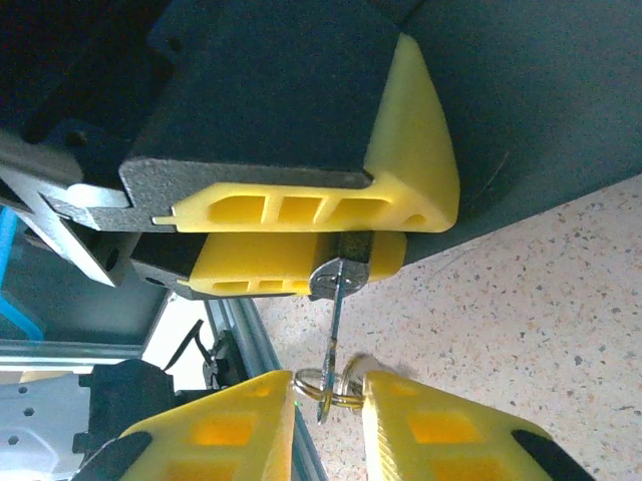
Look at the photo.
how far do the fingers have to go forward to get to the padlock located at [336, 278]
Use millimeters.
Approximately 18 millimeters

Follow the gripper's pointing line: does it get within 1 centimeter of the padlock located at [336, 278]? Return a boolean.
False

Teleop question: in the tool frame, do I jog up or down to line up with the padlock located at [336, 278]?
Up

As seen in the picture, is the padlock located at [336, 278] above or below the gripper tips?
Above

